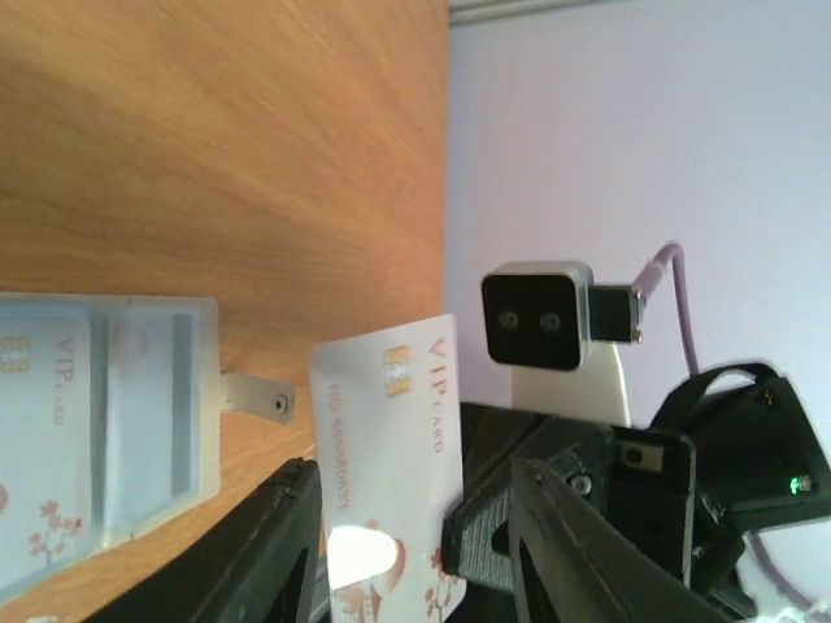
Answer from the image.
[request] What advance is still needed to bring the fingertips level with the white card located at (384, 386) (inches)? Format: JSON
[reply] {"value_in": 1.0}
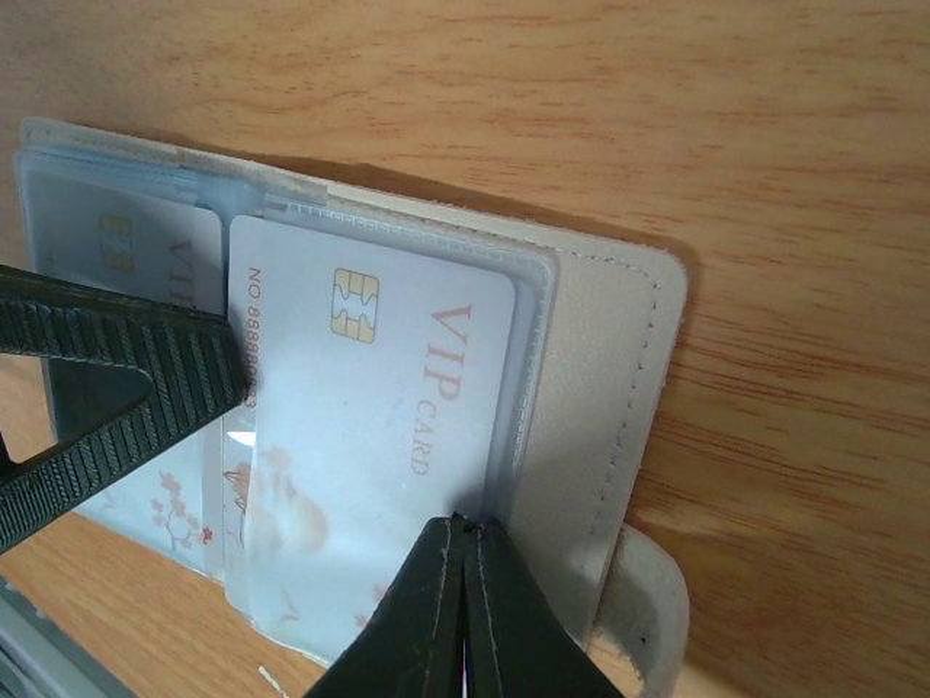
[request] What advance is still needed to bring the fingertips level with the white card located at (379, 342) (inches)? Format: JSON
[reply] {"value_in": 0.4}
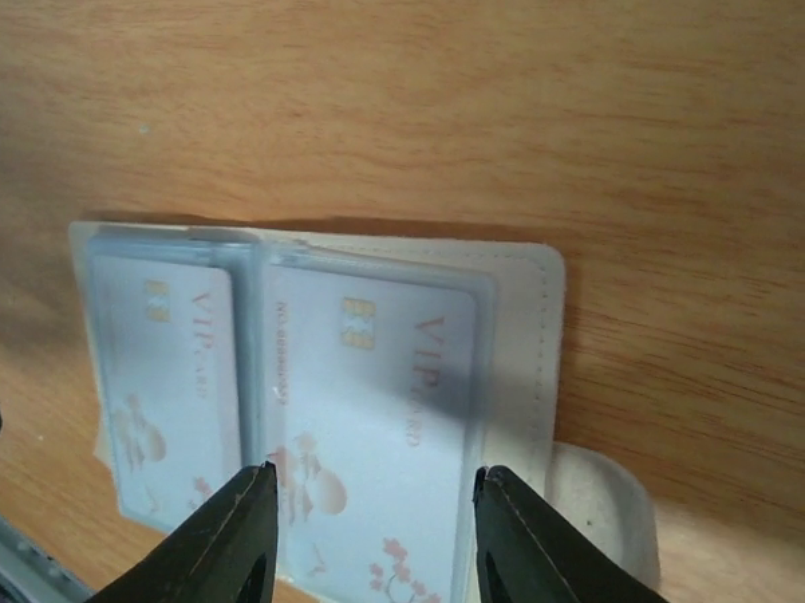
[request] What advance is still needed to bring the fingertips level with the card holder located at (398, 358) (inches)? Format: JSON
[reply] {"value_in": 1.1}
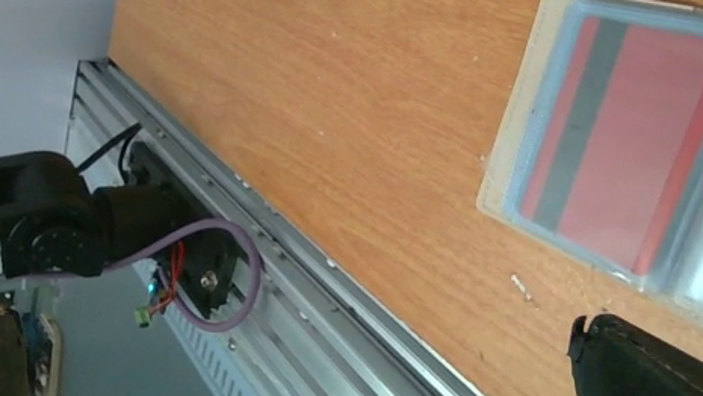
[request] What advance is still needed to bring the fingertips level with the thin credit card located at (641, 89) (inches)? Format: JSON
[reply] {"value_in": 5.1}
